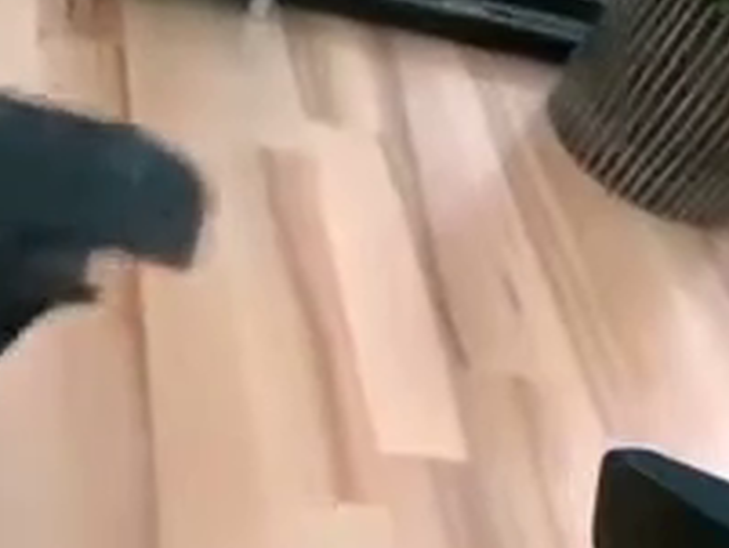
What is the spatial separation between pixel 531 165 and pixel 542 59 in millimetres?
110

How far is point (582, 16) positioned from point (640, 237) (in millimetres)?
187

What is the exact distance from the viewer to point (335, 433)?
0.47m

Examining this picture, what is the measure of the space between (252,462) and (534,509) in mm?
121

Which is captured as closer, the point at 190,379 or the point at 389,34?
the point at 190,379

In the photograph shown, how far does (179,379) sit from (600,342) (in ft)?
0.72

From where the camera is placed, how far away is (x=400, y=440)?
485 millimetres

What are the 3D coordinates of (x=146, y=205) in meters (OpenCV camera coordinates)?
(-0.036, -0.011, 0.191)

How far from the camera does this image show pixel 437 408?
19.96 inches

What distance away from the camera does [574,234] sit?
63.7 cm

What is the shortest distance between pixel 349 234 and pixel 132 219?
0.38 metres

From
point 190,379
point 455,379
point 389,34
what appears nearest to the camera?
point 190,379

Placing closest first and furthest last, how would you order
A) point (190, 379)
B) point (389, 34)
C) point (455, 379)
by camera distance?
point (190, 379)
point (455, 379)
point (389, 34)

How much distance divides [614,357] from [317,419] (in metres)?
0.17

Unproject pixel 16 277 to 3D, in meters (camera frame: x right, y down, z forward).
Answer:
(-0.061, 0.001, 0.197)

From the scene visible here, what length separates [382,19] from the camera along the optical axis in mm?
709

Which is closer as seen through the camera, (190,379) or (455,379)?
(190,379)

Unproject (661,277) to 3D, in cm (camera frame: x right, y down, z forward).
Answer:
(14.9, 0.2, 64.2)

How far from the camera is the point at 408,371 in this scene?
1.692 ft

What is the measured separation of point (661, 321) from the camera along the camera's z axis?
616mm

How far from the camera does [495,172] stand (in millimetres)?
649

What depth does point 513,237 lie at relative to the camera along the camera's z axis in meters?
0.61
